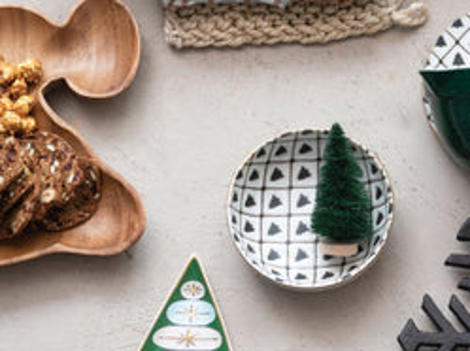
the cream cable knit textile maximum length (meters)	0.23
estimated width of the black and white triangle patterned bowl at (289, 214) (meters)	0.14
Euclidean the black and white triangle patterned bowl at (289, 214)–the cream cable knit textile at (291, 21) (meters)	0.17
